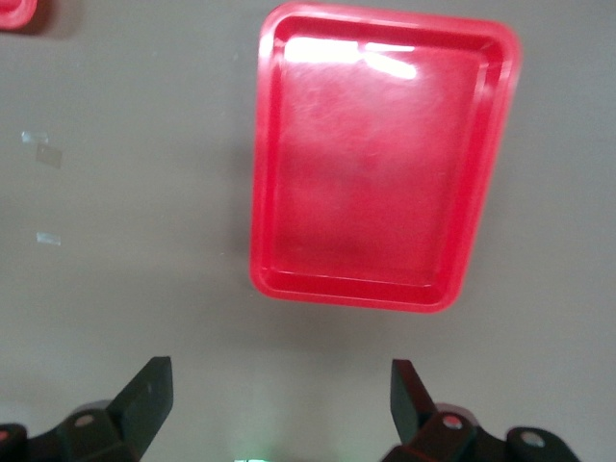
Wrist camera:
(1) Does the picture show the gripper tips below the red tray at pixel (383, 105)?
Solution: Yes.
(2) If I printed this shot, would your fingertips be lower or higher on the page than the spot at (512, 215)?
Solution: In the shot, the fingertips appear lower than the spot at (512, 215).
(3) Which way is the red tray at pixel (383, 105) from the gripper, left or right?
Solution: Hmm, right.
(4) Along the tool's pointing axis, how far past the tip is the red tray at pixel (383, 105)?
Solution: 27.6 cm forward.
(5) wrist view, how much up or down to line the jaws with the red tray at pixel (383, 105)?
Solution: I'd say 17.2 cm up.
